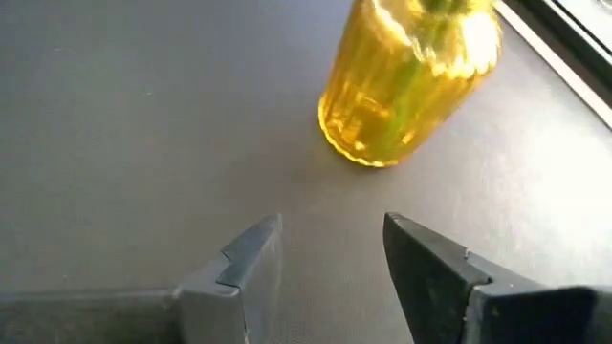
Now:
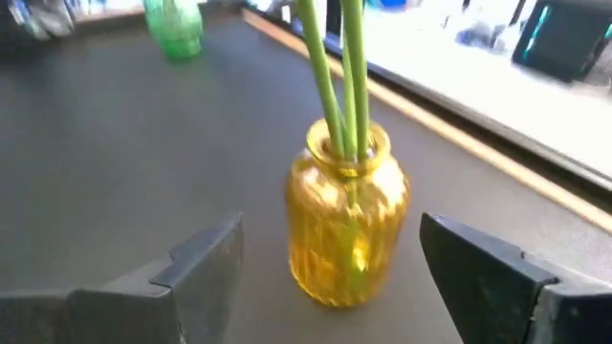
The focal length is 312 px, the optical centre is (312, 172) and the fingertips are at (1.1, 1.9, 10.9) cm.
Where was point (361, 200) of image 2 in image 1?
[439, 41]
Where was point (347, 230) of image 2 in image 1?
[406, 73]
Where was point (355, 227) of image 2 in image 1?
[417, 73]
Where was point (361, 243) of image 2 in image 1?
[416, 95]
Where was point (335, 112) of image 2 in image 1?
out of view
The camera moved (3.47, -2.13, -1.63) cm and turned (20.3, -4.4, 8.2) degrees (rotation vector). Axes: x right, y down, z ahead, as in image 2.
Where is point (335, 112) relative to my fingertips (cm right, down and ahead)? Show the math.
Match in image 1: out of view, so can't triangulate
Estimated depth ≈ 11.6 cm
Right of the camera = (x - centre x) * depth / focal length = (335 - 312) * 11.6 / 312 = 0.9 cm
Down from the camera = (y - centre y) * depth / focal length = (112 - 172) * 11.6 / 312 = -2.2 cm
Offset = (right, down, depth) - fingertips = (0.9, -2.2, 11.6) - (1.1, 1.9, 10.9) = (-0.2, -4.1, 0.7) cm
Would closing now pinch that exact spot? no
